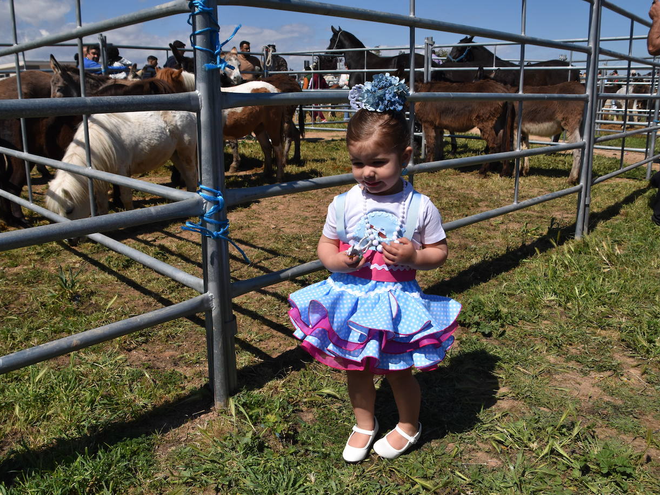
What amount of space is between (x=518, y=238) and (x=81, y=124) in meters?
4.02

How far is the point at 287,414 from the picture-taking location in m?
2.00

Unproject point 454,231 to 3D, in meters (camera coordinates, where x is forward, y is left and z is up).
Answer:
(4.63, -1.10, 0.14)

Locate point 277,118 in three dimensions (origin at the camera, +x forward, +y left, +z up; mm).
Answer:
(7345, 743, 1823)

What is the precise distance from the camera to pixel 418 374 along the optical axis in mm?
2344

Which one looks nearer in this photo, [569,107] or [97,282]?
[97,282]

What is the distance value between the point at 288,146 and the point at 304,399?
711 cm

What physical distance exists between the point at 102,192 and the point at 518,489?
4253mm

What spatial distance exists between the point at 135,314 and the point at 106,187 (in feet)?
7.42

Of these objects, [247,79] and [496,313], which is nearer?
[496,313]

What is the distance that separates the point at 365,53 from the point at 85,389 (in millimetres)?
11274

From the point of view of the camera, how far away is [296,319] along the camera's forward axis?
5.60 feet

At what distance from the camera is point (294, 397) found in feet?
6.94

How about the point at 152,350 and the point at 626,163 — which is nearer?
the point at 152,350

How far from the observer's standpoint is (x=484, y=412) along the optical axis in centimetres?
206

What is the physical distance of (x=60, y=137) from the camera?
5.36 metres

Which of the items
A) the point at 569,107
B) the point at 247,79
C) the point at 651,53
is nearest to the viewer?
the point at 651,53

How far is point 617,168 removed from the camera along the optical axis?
768cm

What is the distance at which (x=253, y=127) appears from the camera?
716 cm

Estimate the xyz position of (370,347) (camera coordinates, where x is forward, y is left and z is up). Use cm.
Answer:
(160, -12, -31)

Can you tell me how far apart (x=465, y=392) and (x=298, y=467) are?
832 millimetres

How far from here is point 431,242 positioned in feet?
5.64

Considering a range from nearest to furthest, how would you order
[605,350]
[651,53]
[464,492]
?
[464,492], [605,350], [651,53]
